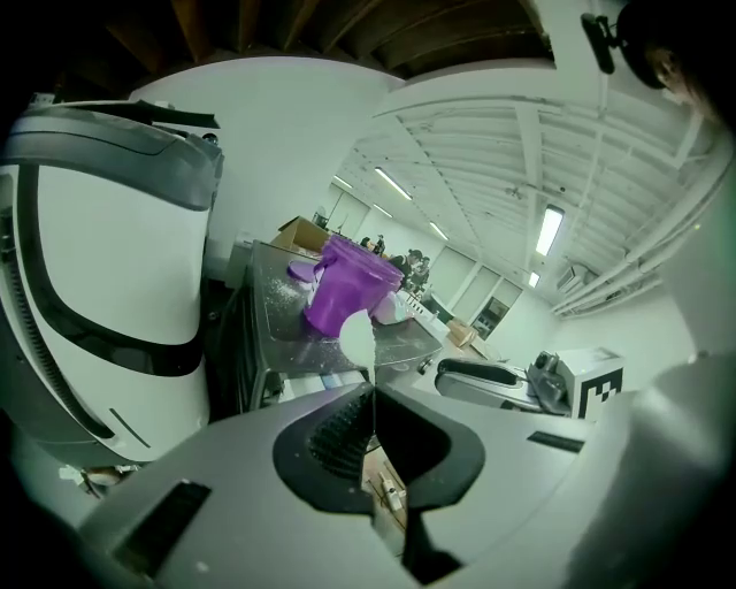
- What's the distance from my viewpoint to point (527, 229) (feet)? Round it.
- 7 feet or so.
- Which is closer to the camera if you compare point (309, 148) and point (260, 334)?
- Going with point (260, 334).
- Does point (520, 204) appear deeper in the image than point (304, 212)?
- Yep.
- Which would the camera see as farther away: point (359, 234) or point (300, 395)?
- That would be point (359, 234).
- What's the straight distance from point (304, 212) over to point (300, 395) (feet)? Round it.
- 5 feet
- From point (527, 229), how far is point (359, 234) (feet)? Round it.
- That's roughly 14 feet.
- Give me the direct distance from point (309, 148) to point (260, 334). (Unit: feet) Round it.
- ~5 feet
